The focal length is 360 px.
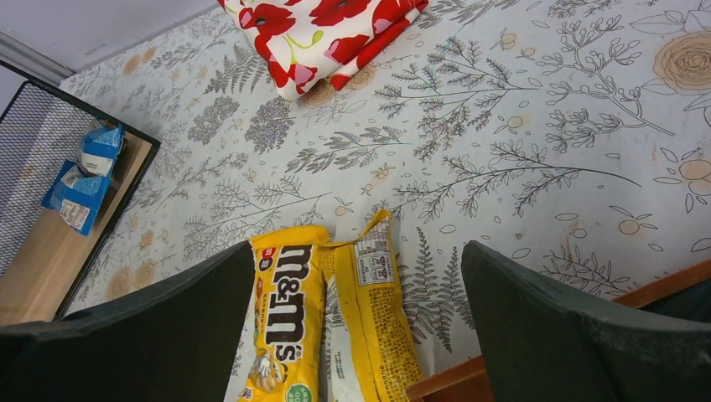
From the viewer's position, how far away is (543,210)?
20.7 centimetres

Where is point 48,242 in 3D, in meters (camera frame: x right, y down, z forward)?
(-0.381, 0.046, 0.440)

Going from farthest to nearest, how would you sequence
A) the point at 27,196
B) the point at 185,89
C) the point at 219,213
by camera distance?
the point at 27,196, the point at 185,89, the point at 219,213

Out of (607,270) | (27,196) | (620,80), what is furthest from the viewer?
(27,196)

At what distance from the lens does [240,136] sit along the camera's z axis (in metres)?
0.36

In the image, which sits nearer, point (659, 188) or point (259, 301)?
point (659, 188)

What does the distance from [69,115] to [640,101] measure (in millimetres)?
755

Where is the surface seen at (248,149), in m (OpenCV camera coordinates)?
(-0.106, -0.054, 0.348)

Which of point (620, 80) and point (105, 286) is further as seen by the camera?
point (105, 286)

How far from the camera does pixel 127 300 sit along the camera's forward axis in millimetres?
87

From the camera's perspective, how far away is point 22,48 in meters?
0.63

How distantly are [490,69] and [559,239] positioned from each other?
129 millimetres

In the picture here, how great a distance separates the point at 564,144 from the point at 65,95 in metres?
0.48

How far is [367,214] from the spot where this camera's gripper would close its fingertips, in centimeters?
11.3

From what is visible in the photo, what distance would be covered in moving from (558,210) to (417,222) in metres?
0.08

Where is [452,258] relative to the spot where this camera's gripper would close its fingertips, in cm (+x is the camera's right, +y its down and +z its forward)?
(5.8, 1.4, 7.3)

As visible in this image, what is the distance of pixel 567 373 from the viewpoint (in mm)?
73

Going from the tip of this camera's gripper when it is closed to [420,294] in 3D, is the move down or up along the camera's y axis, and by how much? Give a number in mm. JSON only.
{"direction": "down", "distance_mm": 37}

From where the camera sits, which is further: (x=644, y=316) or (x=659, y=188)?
(x=659, y=188)

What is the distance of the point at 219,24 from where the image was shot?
458mm

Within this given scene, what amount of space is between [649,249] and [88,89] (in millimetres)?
750

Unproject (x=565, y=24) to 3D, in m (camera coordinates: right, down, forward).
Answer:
(0.138, -0.121, 0.240)

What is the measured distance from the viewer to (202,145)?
0.39 meters

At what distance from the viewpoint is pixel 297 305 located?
23.7 centimetres

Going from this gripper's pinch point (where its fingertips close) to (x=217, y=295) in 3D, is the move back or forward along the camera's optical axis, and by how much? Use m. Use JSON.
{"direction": "back", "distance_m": 0.038}

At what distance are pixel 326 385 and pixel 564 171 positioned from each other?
0.20 metres

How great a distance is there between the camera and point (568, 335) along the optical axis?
0.238ft
